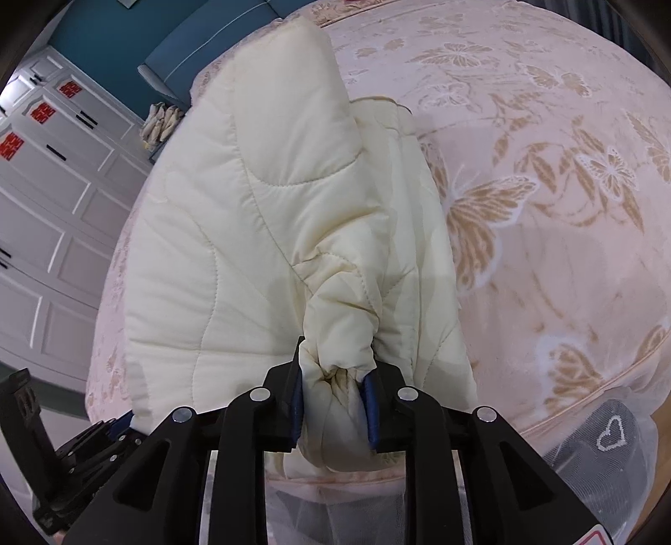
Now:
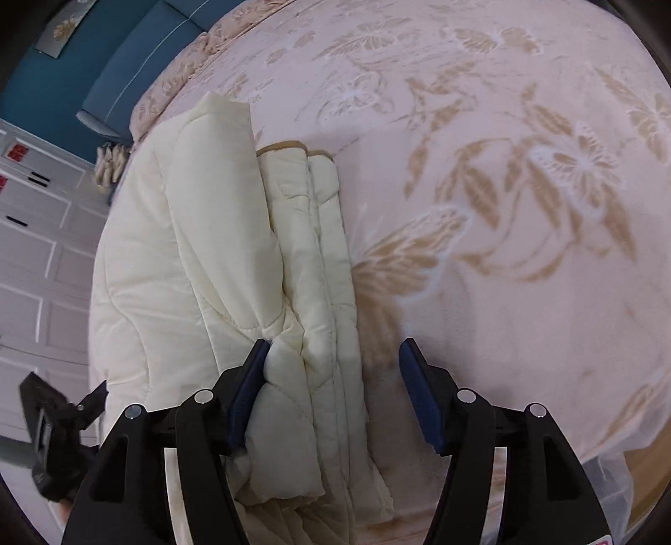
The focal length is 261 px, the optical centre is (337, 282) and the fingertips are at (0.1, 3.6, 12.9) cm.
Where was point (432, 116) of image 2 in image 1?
[510, 121]
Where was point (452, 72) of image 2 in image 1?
[524, 96]
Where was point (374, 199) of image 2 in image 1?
[470, 162]
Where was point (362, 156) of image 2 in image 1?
[459, 135]
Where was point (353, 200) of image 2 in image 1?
[453, 160]
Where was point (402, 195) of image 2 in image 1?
[491, 163]
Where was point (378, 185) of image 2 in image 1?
[473, 154]
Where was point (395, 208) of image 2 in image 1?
[486, 170]
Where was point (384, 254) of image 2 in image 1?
[479, 195]
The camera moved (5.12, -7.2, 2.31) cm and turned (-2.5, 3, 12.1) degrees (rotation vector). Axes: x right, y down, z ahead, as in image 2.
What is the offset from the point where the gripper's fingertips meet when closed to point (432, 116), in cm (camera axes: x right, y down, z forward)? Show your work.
Same point in image 1: (510, 121)
Lens distortion: too large to triangulate
Depth by eye ≈ 14.2 cm
Right of the camera ≈ 6.5 cm
Down from the camera ≈ -11.3 cm
Offset = (right, down, depth) − fingertips = (6.5, -11.3, 14.2) − (0.1, 3.6, 12.9) = (6.4, -14.9, 1.3) cm
Between the fingers? no
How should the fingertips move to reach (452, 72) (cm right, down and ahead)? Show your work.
Same point in image 1: (524, 96)
Lens distortion: too large to triangulate
Depth by eye ≈ 14.4 cm
Right of the camera ≈ 9.4 cm
Down from the camera ≈ -17.1 cm
Offset = (right, down, depth) − fingertips = (9.4, -17.1, 14.4) − (0.1, 3.6, 12.9) = (9.3, -20.7, 1.5) cm
Between the fingers? no
